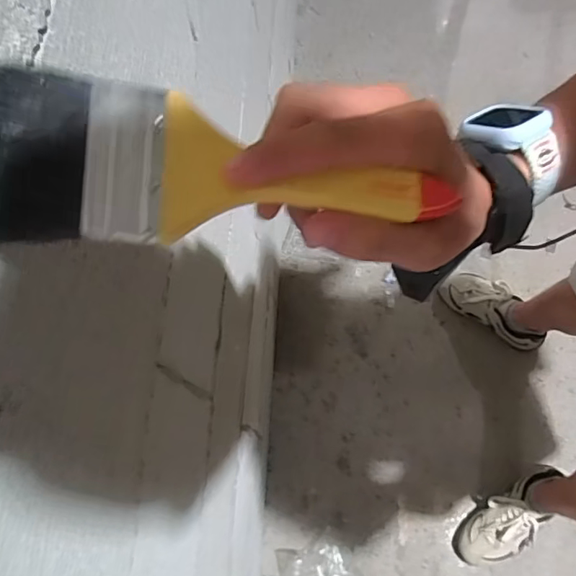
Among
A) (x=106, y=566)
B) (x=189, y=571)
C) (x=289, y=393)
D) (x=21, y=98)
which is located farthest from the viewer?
(x=289, y=393)

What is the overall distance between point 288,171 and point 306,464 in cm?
102.4

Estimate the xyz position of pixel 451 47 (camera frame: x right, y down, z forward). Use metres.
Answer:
(0.472, -0.670, 1.483)

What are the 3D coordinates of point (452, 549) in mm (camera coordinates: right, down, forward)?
(356, 563, 1039)

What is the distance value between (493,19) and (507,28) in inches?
1.86

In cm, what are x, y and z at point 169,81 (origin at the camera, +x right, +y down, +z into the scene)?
(-8.8, -15.4, 40.8)

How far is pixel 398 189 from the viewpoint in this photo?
214 mm

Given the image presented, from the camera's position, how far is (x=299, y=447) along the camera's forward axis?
1.134m

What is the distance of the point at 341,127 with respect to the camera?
205 mm

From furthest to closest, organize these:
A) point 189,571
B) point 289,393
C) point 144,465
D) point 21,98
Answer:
point 289,393, point 189,571, point 144,465, point 21,98

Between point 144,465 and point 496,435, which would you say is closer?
point 144,465

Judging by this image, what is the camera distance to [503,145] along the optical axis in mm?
271

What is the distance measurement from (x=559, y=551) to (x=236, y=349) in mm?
839

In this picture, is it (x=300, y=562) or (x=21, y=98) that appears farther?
(x=300, y=562)

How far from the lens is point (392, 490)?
109.0 centimetres

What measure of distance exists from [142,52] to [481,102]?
4.473ft

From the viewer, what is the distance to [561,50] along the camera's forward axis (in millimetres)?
1480

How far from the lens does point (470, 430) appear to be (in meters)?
1.124

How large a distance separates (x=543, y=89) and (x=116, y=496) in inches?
63.66

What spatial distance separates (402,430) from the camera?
1132 millimetres

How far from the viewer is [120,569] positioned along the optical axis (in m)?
0.325

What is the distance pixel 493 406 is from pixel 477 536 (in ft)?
0.941

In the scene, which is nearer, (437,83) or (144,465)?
(144,465)
